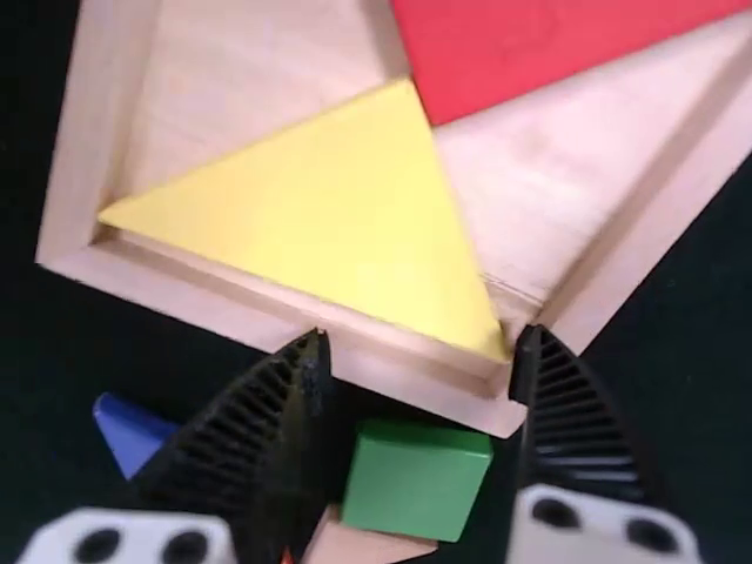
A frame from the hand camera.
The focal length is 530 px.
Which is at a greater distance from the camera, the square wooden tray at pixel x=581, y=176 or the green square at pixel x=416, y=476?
The green square
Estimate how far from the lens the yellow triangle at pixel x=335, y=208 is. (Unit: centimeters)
12.0 centimeters
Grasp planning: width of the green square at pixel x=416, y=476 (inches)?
1.4 inches
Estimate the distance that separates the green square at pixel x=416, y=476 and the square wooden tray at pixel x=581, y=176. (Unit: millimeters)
89 millimeters
